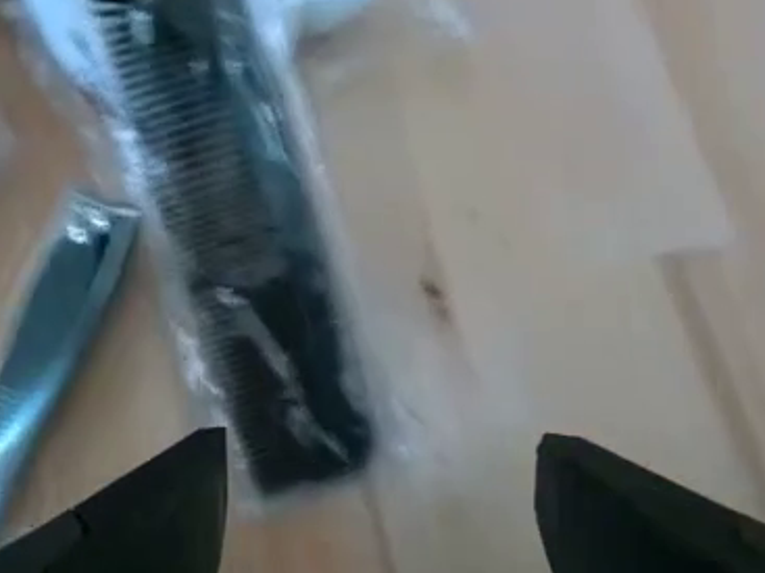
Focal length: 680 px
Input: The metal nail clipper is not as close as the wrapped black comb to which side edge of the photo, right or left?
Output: right
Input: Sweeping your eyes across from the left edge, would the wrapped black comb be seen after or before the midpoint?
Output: before
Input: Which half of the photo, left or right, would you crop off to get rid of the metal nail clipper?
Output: left
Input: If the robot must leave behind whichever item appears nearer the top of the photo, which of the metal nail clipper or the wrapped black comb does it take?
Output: the metal nail clipper
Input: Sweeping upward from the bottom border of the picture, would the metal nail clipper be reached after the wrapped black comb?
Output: no
